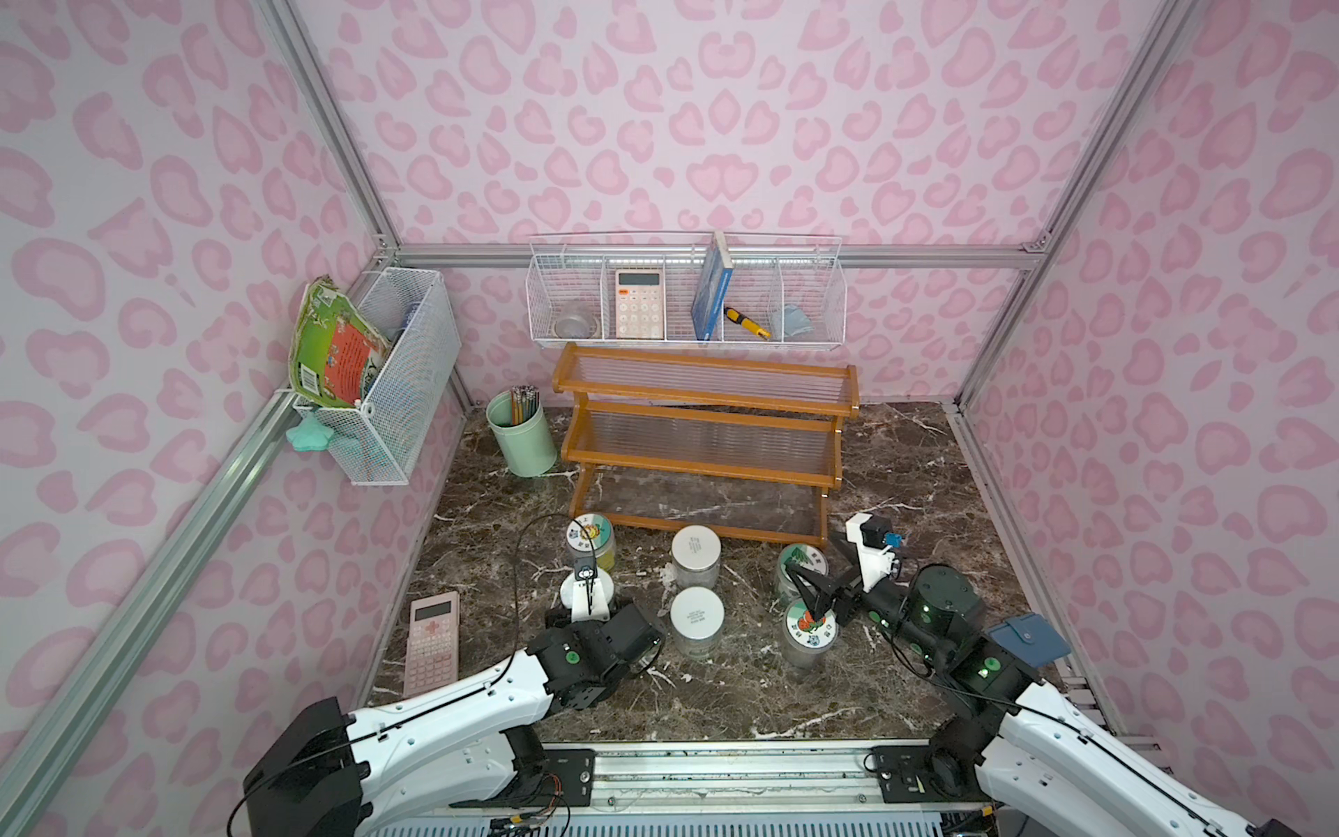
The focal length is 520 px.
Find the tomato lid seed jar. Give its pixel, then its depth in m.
(808, 641), 0.789 m
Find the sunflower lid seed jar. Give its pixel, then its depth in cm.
(588, 535), 91.2 cm
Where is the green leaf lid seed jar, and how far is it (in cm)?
(805, 554), 88.2 cm
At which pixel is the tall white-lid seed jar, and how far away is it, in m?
(696, 550), 0.878 m
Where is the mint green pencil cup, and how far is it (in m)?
(529, 450), 1.048 m
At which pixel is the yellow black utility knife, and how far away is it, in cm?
(750, 325), 97.0 cm
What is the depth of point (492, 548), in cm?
99.4
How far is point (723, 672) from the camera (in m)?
0.846
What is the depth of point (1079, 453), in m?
0.928
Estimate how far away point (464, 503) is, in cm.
106.0
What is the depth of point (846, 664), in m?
0.855
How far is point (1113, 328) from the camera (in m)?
0.848
